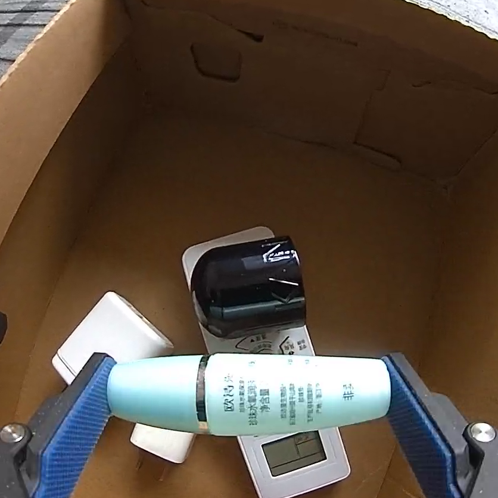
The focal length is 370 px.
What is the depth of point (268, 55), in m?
0.169
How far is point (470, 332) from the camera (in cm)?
14.2
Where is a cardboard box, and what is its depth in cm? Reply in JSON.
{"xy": [190, 102], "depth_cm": 21.8}
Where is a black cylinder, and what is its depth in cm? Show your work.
Pixel: (247, 288)
Opposite edges: (194, 298), (302, 278)
Apparent size = √((302 - 194)² + (298 - 278)²) = 110 px
Physical size ≈ 4.2 cm
Depth = focal length · physical size / apparent size = 370 · 4.2 / 110 = 14.1 cm
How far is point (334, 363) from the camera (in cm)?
10.5
